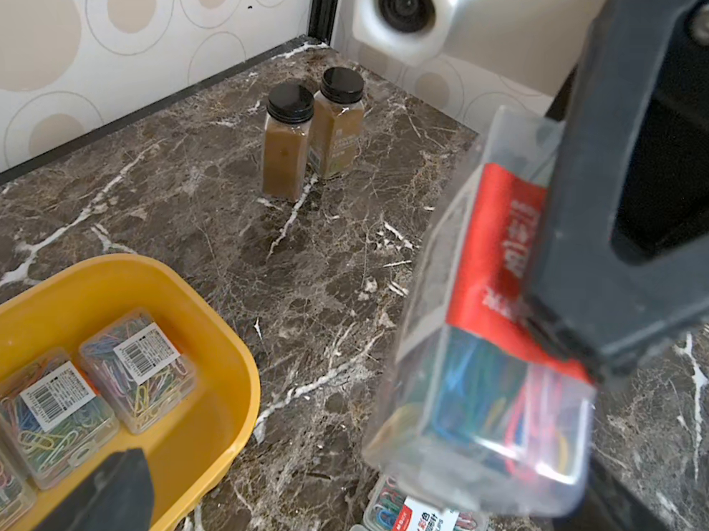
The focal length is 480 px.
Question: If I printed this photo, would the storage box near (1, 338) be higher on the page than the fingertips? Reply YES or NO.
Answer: YES.

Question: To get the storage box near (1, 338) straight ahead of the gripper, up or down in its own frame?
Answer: Down.

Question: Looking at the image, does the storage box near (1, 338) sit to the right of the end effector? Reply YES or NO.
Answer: NO.

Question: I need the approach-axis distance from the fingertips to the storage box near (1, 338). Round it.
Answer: ~17 centimetres.

